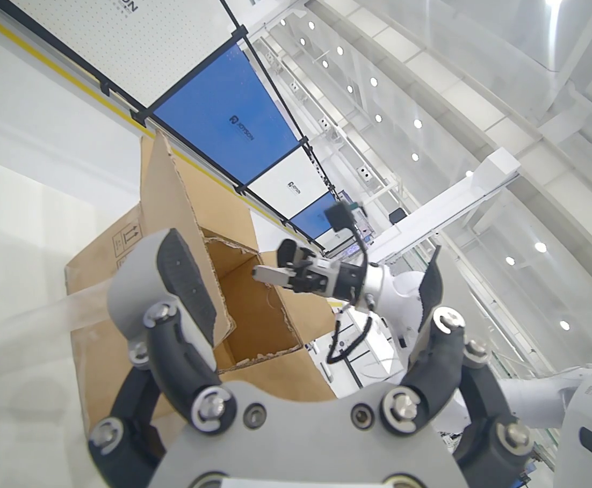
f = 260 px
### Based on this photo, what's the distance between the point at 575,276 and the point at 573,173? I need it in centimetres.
Roughly 195.4 cm.

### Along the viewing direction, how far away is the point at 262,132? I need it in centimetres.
Roughly 270.6 cm.

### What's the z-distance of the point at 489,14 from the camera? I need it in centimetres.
Maybe 339.2 cm.

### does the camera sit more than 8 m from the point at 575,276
No.

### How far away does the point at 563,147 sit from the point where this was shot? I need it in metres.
It's roughly 3.829 m from the lens.

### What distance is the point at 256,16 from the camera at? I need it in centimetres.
Around 564.8 cm.

